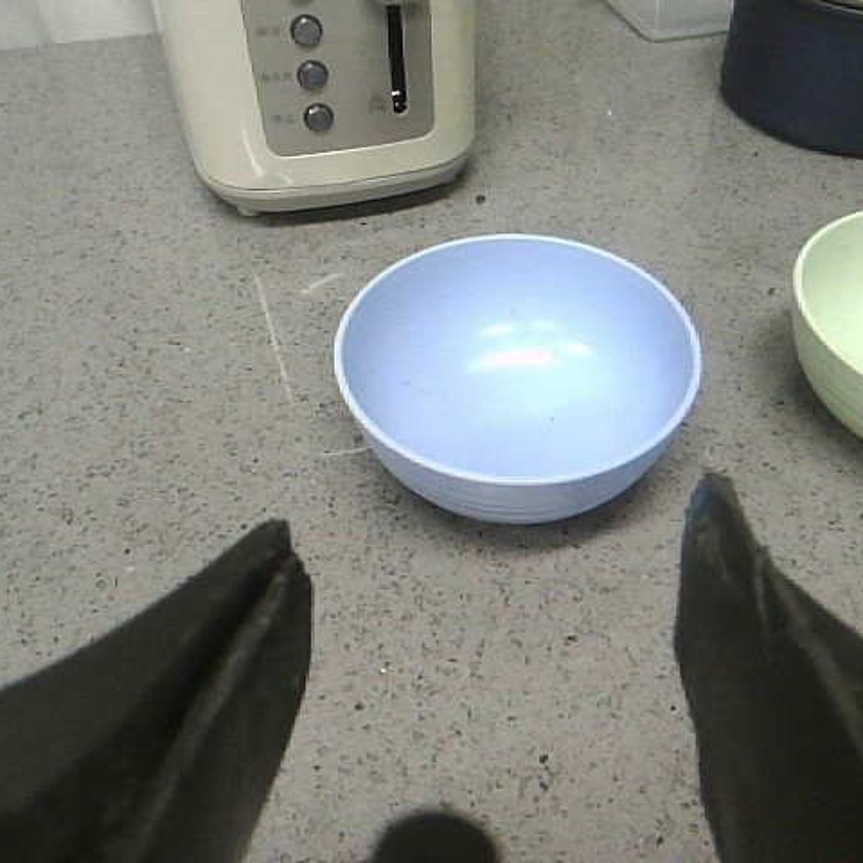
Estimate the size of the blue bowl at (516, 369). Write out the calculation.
True size: about 12.7 cm
Edge pixels: (338, 379), (702, 379)
Apparent size = 702 - 338 = 364 px
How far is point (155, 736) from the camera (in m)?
0.07
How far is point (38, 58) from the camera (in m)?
0.59
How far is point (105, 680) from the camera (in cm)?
7.2
